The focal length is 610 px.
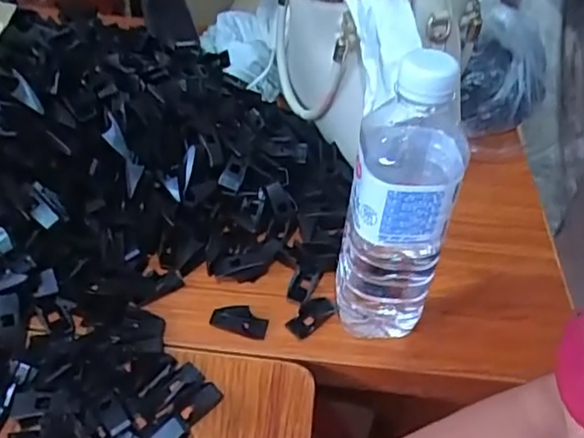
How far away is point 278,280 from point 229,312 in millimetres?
51

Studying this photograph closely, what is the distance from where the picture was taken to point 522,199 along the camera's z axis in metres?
0.572

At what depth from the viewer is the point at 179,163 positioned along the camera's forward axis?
0.518m

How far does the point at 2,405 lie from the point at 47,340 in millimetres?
53

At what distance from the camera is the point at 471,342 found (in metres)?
0.456

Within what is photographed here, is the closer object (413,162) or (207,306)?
(413,162)

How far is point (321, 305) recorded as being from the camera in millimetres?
464

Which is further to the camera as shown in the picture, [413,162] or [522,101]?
[522,101]

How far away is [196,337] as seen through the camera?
17.39 inches

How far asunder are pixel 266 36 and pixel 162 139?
25.1cm

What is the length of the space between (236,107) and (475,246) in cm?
24.6

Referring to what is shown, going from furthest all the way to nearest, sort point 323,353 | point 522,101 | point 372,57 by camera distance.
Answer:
point 522,101 → point 372,57 → point 323,353

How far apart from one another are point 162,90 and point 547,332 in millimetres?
372

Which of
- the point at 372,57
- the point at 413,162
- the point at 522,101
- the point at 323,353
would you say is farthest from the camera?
the point at 522,101

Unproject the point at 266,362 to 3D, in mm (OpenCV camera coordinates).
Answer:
(-18, 101, 428)

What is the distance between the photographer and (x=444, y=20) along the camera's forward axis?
1.581 feet

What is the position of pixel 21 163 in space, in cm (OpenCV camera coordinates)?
(-21.0, -4.3, 47.1)

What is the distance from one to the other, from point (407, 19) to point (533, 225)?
21.6cm

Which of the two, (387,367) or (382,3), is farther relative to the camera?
(382,3)

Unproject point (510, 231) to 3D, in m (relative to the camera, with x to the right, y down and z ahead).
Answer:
(0.193, 0.011, 0.537)

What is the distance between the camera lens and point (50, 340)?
0.421m

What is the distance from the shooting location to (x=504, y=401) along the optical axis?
1.252 ft

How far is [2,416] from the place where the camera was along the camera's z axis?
377mm
